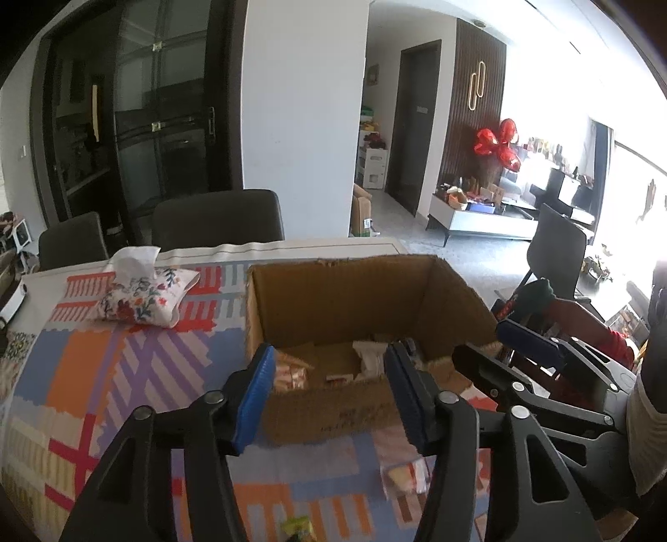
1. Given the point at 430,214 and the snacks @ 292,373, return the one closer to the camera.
The snacks @ 292,373.
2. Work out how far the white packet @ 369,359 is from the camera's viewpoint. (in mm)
Approx. 329 mm.
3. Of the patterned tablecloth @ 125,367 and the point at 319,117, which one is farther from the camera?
The point at 319,117.
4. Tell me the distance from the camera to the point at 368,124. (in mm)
Approx. 3334 mm.
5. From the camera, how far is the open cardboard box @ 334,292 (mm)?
Approx. 305 mm.
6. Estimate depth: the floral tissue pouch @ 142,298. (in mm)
Approx. 343 mm.
